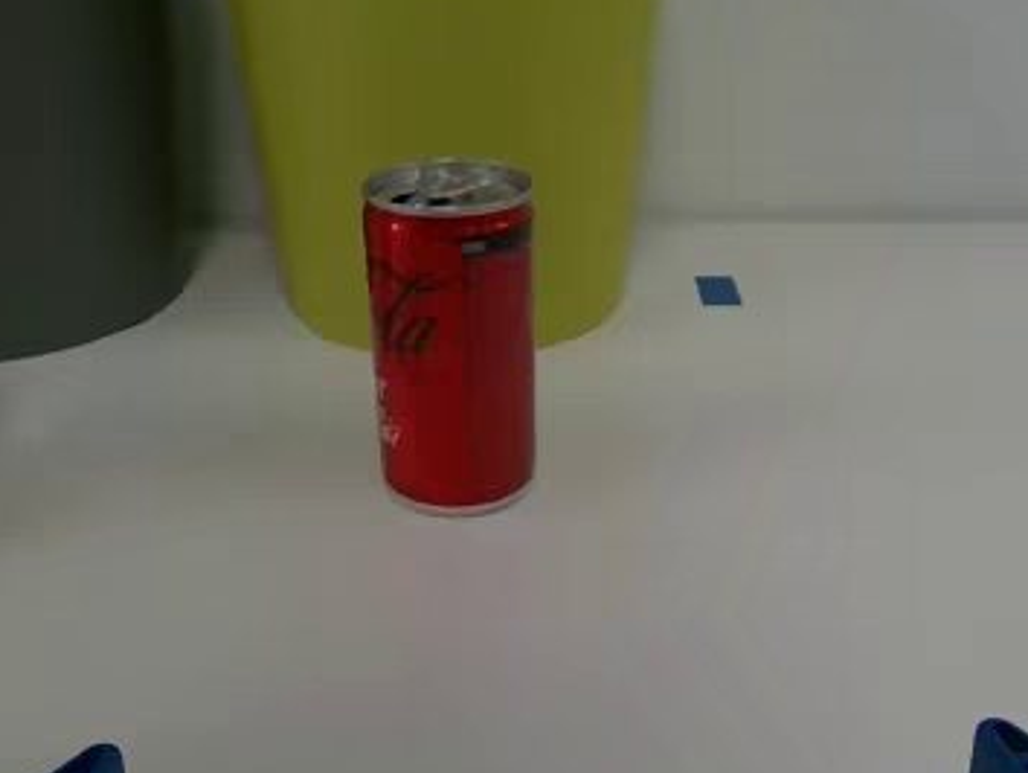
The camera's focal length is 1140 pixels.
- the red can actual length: 111 mm
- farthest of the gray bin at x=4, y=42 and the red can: the gray bin
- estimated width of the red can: 49 mm
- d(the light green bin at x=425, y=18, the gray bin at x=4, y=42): 158 mm
